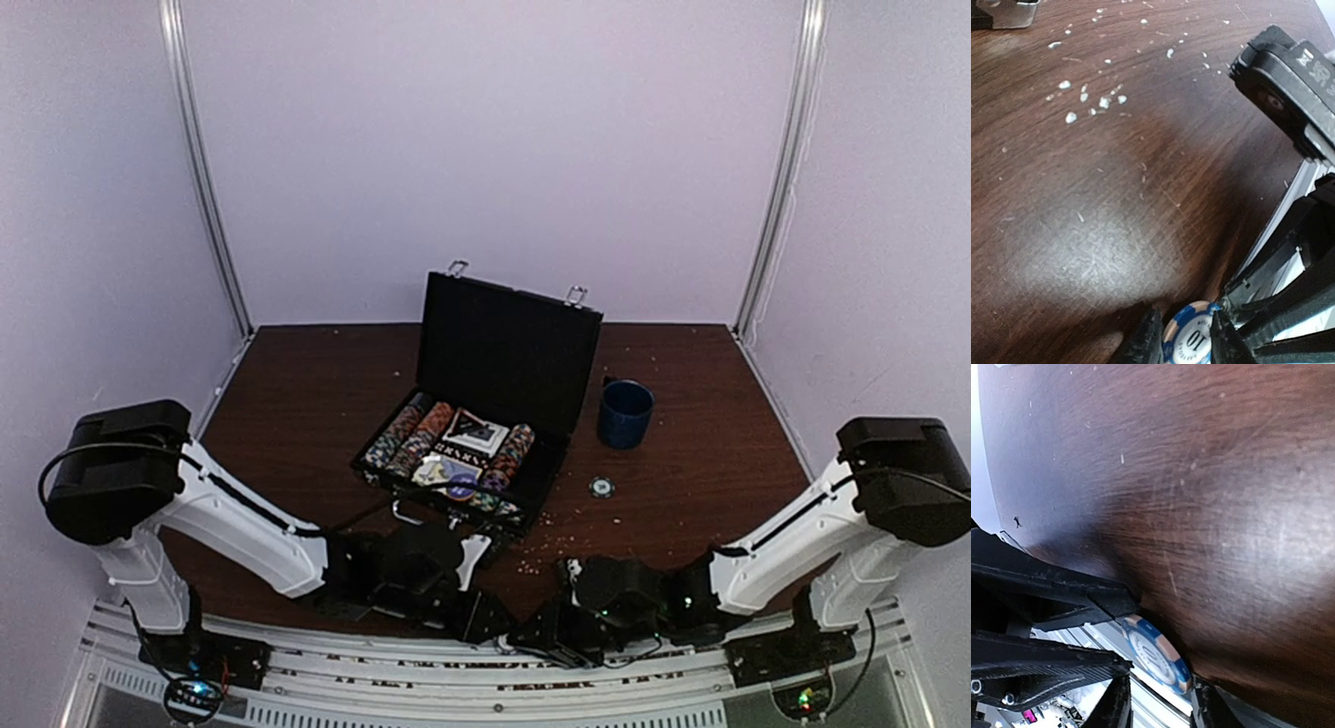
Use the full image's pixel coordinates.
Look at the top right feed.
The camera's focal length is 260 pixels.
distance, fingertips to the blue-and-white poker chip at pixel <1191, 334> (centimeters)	1.3
